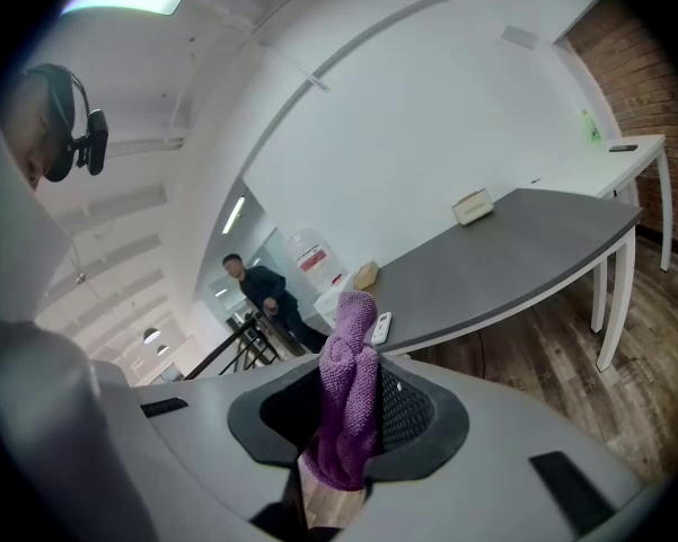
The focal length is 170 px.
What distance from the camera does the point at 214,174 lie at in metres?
1.420

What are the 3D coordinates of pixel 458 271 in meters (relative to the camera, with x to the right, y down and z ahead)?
(0.416, 0.000, 0.512)

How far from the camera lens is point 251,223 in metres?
3.658

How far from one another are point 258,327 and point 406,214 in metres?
2.142

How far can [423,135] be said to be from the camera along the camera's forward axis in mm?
744

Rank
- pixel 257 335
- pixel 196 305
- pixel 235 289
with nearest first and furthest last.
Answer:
pixel 257 335
pixel 196 305
pixel 235 289

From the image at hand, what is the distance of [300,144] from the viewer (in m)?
1.043

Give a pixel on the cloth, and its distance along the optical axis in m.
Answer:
[349,390], 0.080 m

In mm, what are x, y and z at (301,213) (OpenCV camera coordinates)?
(-291, -446, 1267)

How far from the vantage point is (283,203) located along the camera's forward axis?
129.3 cm

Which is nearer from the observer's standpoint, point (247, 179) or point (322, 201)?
point (322, 201)

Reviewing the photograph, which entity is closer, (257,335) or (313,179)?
(313,179)

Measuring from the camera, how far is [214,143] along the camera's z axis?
1.270 m

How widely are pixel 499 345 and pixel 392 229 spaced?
1025mm

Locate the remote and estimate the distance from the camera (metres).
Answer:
[379,328], 0.529 metres

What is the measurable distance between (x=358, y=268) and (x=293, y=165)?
925mm

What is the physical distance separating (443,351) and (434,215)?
0.951 metres

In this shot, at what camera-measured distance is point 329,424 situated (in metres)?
0.078

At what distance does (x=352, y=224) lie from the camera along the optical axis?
45.25 inches
